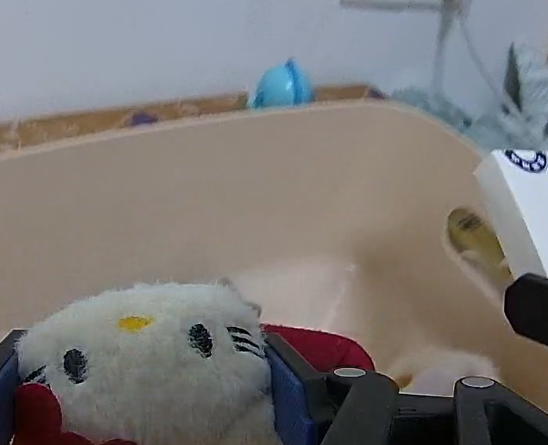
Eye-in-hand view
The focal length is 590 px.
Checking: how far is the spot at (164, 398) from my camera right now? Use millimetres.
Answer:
About 118mm from the camera.
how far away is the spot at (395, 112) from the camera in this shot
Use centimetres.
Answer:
About 31.9cm.
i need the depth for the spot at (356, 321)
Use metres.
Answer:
Roughly 0.350m from the viewpoint.
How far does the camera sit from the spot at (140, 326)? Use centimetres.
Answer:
Depth: 12.6cm.
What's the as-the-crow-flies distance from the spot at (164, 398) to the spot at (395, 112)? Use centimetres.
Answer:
They're about 24.0cm apart.
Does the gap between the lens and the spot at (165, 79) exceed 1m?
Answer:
No
